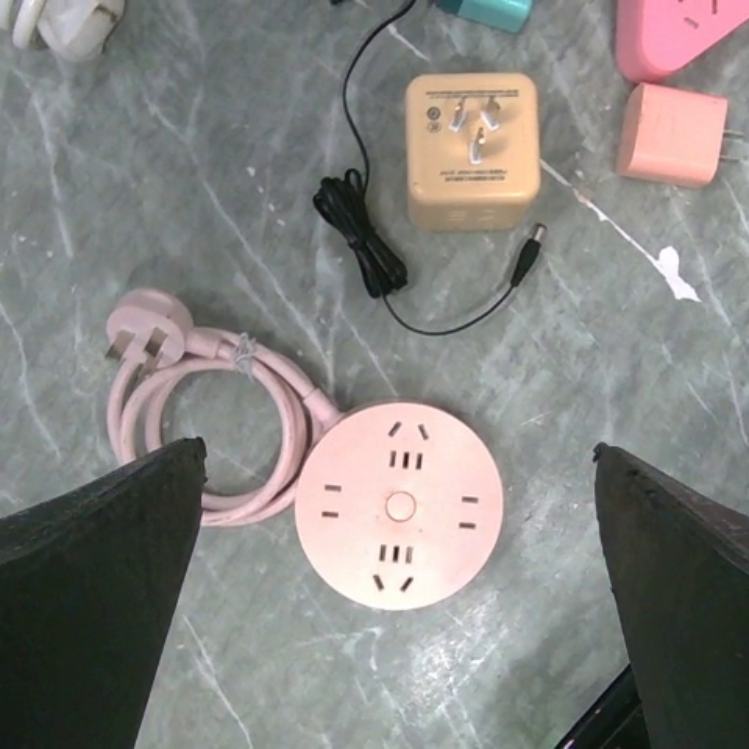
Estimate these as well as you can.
Q1. A curtain drawn across the picture starting from the left side would cover which first, the black plug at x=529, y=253 or the pink power strip at x=671, y=30?
A1. the black plug

Q2. If you cut the photo vertically between the tan power strip at x=468, y=110 and the pink power strip at x=671, y=30, would the pink power strip at x=671, y=30 be on the right-hand piece?
A2. yes

Q3. In OpenGL-style texture coordinates with v = 0 at the bottom of the image, which has the smaller v, the tan power strip at x=468, y=110 or the black plug?
A3. the black plug

Q4. Pushing it toward the image centre, which direction does the black plug go: left or right?
A4. left

Q5. Turn the image a quarter turn anticlockwise: which of the black plug or the tan power strip at x=468, y=110 is then nearer the left-hand edge?
A5. the tan power strip

